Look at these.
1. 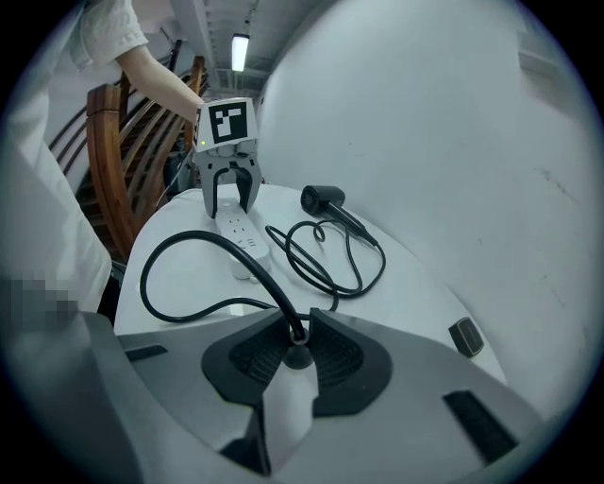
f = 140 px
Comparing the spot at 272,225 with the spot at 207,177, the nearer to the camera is the spot at 207,177.
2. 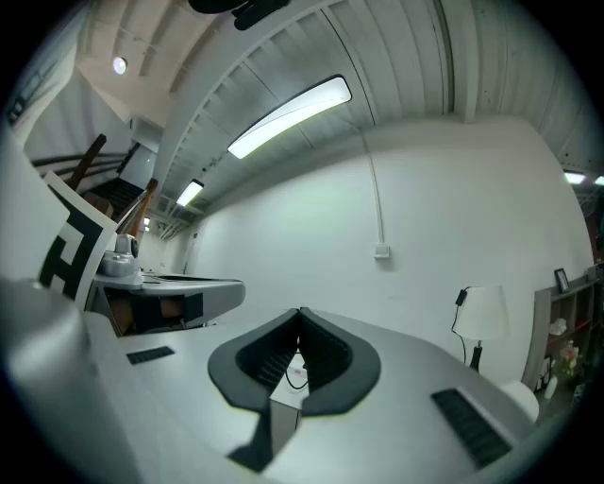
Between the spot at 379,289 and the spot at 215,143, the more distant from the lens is the spot at 215,143.
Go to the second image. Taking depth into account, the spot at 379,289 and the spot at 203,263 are 2.78 m apart.
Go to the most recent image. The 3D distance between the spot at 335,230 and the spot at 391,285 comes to 0.53 m.
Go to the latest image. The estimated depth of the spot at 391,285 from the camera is 0.71 m.
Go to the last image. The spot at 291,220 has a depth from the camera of 1.33 m.
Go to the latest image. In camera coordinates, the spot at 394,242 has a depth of 0.78 m.
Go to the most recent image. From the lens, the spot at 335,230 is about 1.03 m away.
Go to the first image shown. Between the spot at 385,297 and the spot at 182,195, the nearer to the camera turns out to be the spot at 385,297.
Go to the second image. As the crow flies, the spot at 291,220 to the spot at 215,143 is 1.57 m.
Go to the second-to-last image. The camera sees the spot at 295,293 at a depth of 0.17 m.
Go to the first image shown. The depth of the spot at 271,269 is 0.20 m.
